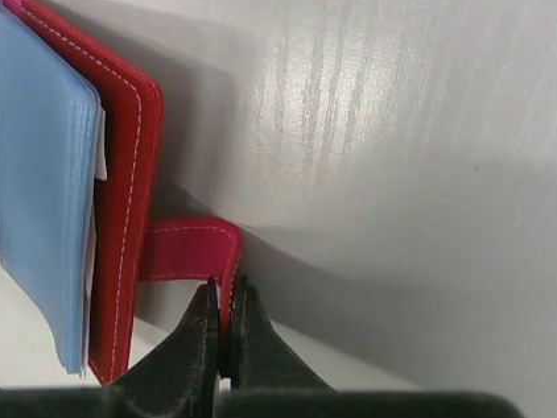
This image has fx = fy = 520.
Range to the spot at pixel 126,239?
Options: 59 mm | 282 mm | 129 mm | 617 mm
=> 129 mm
camera to the spot at pixel 309,348 distance pls
Options: 78 mm | 535 mm | 282 mm | 148 mm
=> 148 mm
how far away is the spot at pixel 503,82 from the camera in this shot
Options: 98 mm | 60 mm | 163 mm
=> 98 mm
